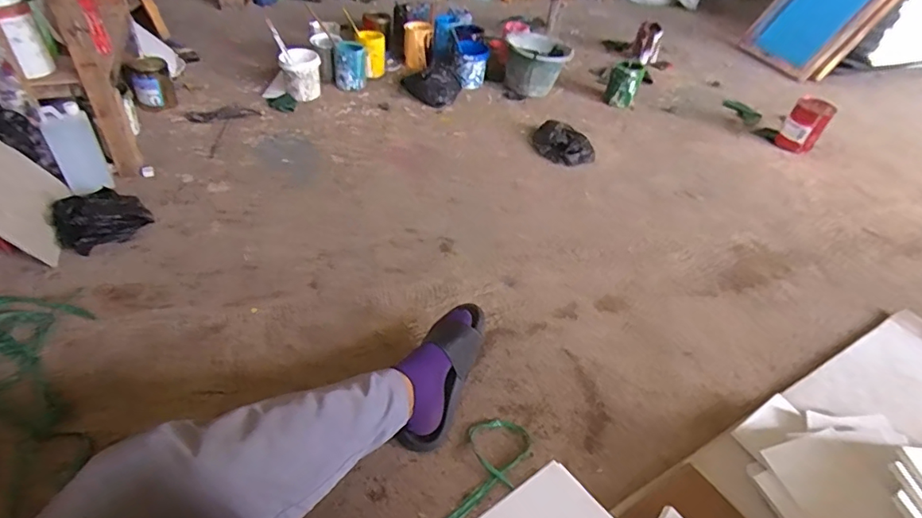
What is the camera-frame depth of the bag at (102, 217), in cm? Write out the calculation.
Opposite edges: (55, 234), (141, 202)
Actual span across the view: about 21.1 cm
Apparent span = sqrt((141 - 55)^2 + (234 - 202)^2) = 92 px
Focal length: about 510 px
Depth = focal length * actual span / apparent span = 510 * 21.1 / 92 = 117.0 cm
